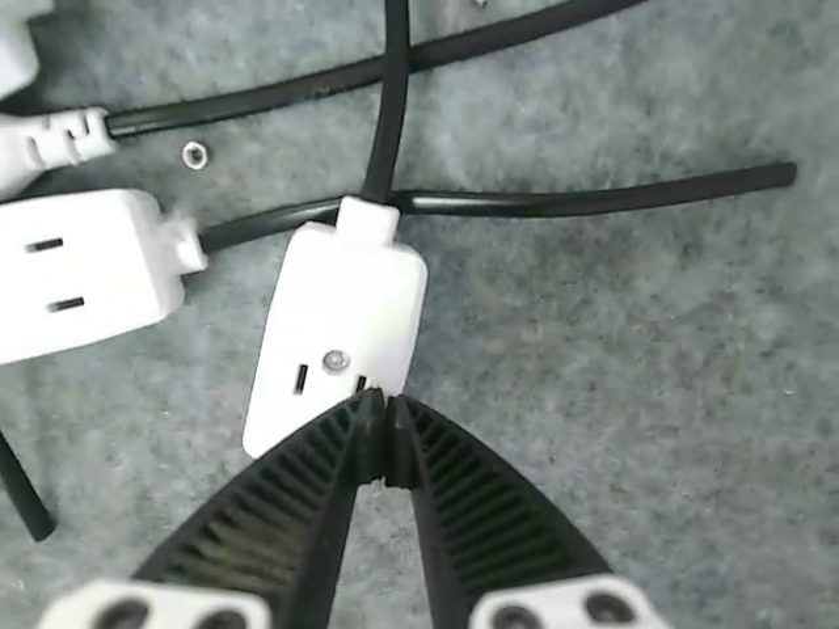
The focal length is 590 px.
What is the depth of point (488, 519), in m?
0.092
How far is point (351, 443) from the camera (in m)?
0.111
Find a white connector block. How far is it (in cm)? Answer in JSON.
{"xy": [95, 262], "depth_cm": 12.1}
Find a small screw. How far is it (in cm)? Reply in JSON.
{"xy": [193, 153], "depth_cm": 13.3}
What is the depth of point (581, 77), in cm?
13.0
